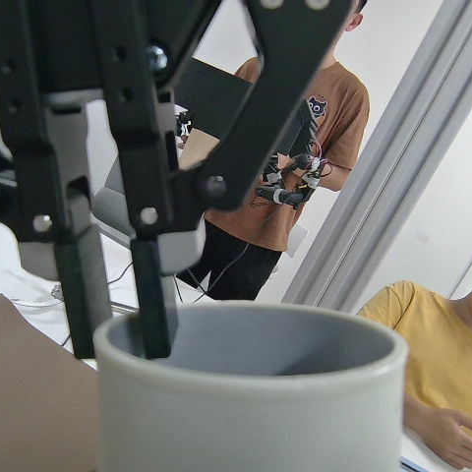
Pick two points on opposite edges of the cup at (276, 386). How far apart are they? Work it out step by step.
Real size ~ 7.6 cm
Edge pixels: (99, 386), (402, 386)
Size in pixels = 402 - 99 = 303 px
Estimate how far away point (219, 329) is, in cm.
17.0
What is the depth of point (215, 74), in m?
1.09
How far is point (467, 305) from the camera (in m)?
1.23
